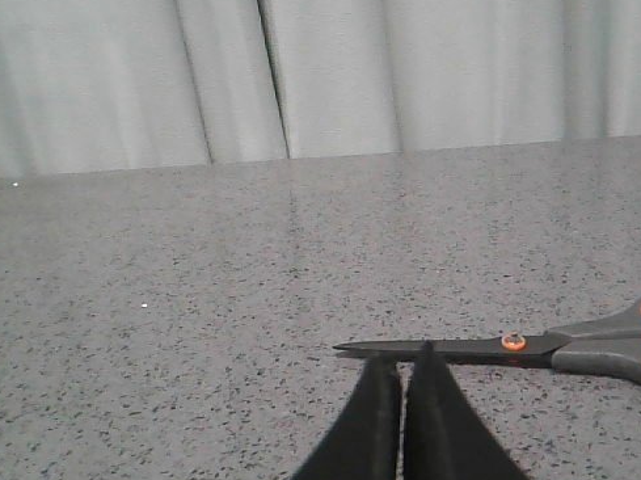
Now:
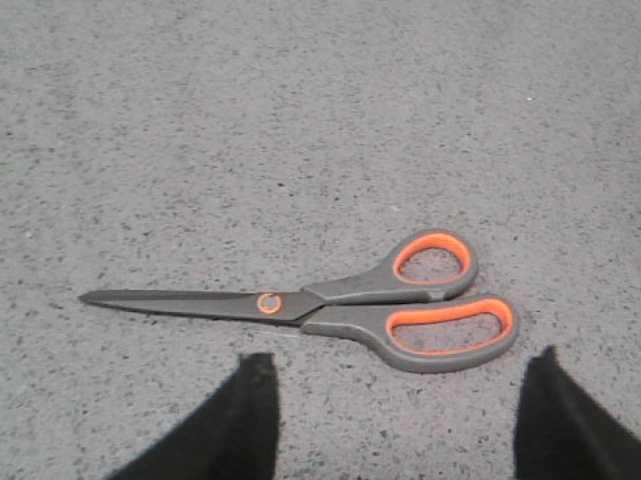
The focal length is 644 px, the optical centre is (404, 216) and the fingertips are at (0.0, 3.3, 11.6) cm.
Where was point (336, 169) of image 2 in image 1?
[558, 263]
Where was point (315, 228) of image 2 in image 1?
[547, 301]
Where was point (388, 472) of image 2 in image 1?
out of view
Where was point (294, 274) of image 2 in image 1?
[534, 331]
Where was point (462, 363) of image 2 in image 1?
out of view
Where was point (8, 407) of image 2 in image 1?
[272, 426]
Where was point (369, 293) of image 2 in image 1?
[620, 330]
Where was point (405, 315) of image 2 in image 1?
out of view
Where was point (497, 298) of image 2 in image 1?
out of view
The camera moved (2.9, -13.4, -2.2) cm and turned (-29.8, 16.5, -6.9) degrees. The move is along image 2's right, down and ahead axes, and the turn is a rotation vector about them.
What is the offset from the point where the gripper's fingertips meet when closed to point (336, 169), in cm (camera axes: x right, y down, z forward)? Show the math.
Match in image 1: (558, 263)
Lens distortion: small
With the camera's turn undone = (558, 263) rotated by (29.8, -16.5, 6.9) degrees = (386, -82)
Disparity in y = -82 - 169 = -251 px
Pixels from centre = -82 - 216 = -298 px
Depth = (focal length × move down - pixels from centre × move ahead) / disparity = (644 × (-13.4) - (-298) × (-2.2)) / (-251) = (-8629.6 - 655.6) / (-251) = -9285.2 / (-251) = 37.0 cm
Right of the camera = (x - centre x) × depth / focal length = (336 - 404) × 37.0 / 644 = -3.9 cm
Down from the camera = (y - centre y) × depth / focal length = (169 - 216) × 37.0 / 644 = -2.7 cm
Offset = (right, down, depth) - fingertips = (-3.9, -2.7, 37.0) - (0.0, 3.3, 11.6) = (-3.9, -6.0, 25.4) cm
Between the fingers? no
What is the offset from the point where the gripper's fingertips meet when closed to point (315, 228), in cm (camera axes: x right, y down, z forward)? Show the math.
Match in image 1: (547, 301)
Lens distortion: small
With the camera's turn undone = (547, 301) rotated by (29.8, -16.5, 6.9) degrees = (368, -41)
Disparity in y = -41 - 228 = -269 px
Pixels from centre = -41 - 216 = -257 px
Depth = (focal length × move down - pixels from centre × move ahead) / disparity = (644 × (-13.4) - (-257) × (-2.2)) / (-269) = (-8629.6 - 565.4) / (-269) = -9195 / (-269) = 34.2 cm
Right of the camera = (x - centre x) × depth / focal length = (315 - 404) × 34.2 / 644 = -4.7 cm
Down from the camera = (y - centre y) × depth / focal length = (228 - 216) × 34.2 / 644 = 0.6 cm
Offset = (right, down, depth) - fingertips = (-4.7, 0.6, 34.2) - (0.0, 3.3, 11.6) = (-4.7, -2.7, 22.6) cm
Between the fingers? no
